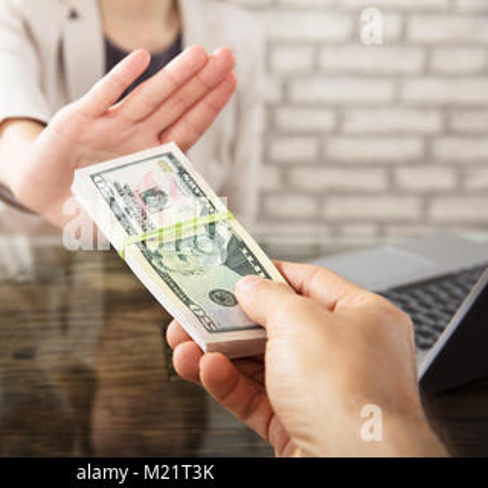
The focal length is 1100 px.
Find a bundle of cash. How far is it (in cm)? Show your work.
Pixel: (179, 243)
Opposite edges: (113, 160), (263, 349)
Apparent size = sqrt((263 - 113)^2 + (349 - 160)^2) = 241 px
Real size ≈ 14.0 cm
Depth = focal length * real size / apparent size = 1100 * 14.0 / 241 = 63.9 cm
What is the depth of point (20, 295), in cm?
74.6
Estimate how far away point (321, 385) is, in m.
0.515
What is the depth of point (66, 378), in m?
0.639
